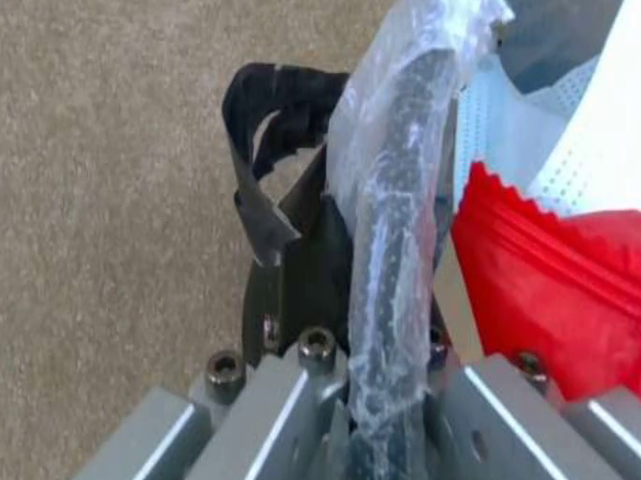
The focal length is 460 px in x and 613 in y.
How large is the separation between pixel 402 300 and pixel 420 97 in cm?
3.8

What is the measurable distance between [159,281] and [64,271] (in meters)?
0.077

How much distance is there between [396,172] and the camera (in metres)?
0.105

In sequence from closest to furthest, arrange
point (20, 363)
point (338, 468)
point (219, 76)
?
point (338, 468) < point (20, 363) < point (219, 76)

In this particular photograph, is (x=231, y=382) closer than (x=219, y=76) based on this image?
Yes

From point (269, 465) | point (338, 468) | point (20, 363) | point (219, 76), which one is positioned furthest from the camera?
point (219, 76)

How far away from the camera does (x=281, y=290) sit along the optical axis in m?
0.127

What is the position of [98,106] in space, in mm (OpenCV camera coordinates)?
(-209, -94, 416)

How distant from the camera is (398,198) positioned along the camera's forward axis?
103 mm

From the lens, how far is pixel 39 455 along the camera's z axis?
33.4cm

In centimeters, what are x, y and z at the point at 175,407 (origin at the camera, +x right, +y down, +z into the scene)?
(-2.7, 2.3, 8.3)

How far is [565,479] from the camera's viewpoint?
71 mm

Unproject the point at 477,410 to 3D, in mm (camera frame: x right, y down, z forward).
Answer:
(29, 24, 88)

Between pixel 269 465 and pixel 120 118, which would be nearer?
pixel 269 465

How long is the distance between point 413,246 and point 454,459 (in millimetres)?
34

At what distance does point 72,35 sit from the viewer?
16.85 inches

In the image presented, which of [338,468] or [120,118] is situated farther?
[120,118]

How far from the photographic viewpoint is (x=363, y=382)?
0.096 metres

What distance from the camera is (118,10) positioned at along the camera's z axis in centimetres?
44.6

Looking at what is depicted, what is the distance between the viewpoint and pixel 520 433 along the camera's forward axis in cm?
7.8

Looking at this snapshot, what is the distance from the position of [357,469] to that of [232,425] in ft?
0.096

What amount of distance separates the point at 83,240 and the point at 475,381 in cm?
37.6
